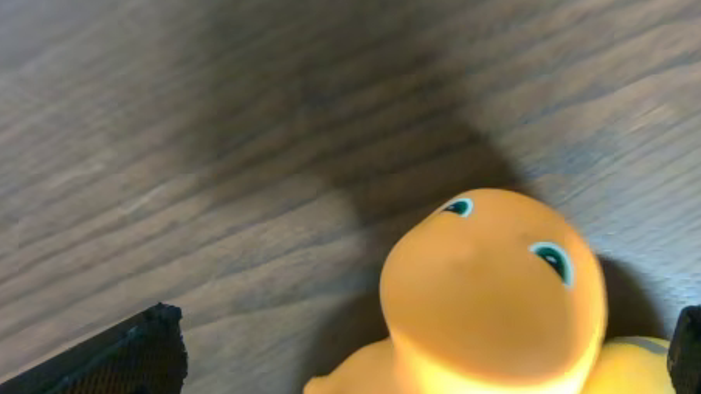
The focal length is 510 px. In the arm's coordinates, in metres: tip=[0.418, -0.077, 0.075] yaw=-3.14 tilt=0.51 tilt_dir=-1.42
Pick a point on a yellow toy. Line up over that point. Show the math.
Yellow toy: pixel (479, 369)
Where the gripper would land: (425, 296)
Gap right in the image: about 0.013 m
Gap up in the image: about -0.016 m
Image right, in the arm's axes = (cos(yaw), sin(yaw)) = (cos(-3.14), sin(-3.14)) = (-1.000, -0.002)
Image up, in the arm's axes = (-sin(yaw), cos(yaw)) = (0.002, -1.000)
Move = gap right * image right + gap up * image up = 0.013 * (-1.000, -0.002) + (-0.016) * (0.002, -1.000) = (-0.013, 0.016) m
Target = tip + move = (0.418, -0.077) + (-0.013, 0.016) = (0.405, -0.061) m
Distance to move = sqrt((-0.013)^2 + 0.016^2) = 0.021 m
Lined up already (within 0.02 m)? 0.021 >= 0.02, so no
